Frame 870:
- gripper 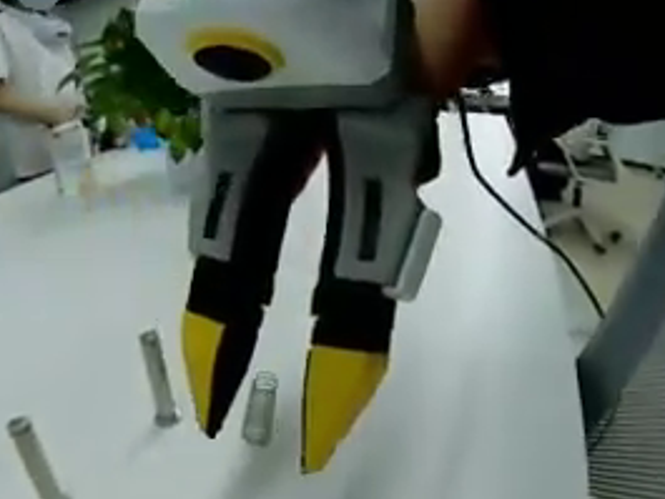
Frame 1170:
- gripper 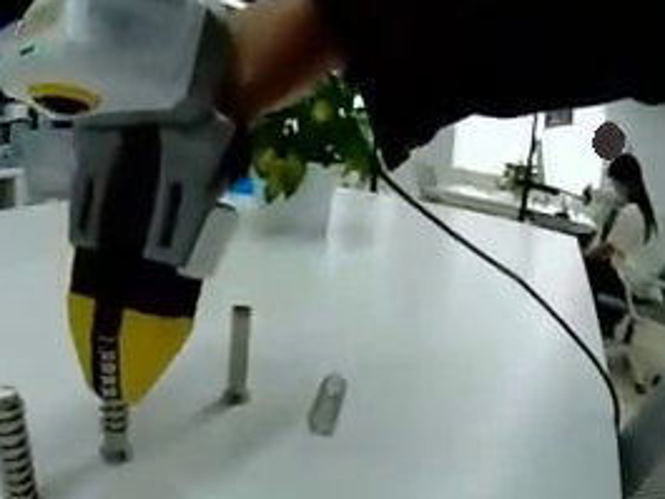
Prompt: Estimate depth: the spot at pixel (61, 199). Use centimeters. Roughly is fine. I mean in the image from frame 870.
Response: The camera is 95 cm from the spot at pixel (61, 199).

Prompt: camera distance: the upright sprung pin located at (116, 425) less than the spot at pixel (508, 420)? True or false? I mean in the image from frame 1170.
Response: True

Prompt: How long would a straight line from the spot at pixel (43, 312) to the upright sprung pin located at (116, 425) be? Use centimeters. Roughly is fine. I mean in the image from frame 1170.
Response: Approximately 25 cm.

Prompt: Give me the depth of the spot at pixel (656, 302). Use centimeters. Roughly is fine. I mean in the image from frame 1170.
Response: 250 cm or so.

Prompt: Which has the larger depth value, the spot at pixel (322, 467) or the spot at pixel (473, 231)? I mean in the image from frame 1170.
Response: The spot at pixel (473, 231) is further away.

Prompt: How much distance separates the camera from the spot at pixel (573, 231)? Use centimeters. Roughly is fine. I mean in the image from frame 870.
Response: I'd estimate 299 cm.

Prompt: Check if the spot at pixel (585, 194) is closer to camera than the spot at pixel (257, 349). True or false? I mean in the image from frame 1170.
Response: False

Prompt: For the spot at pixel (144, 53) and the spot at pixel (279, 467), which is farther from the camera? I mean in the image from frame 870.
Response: The spot at pixel (144, 53), it's more distant.

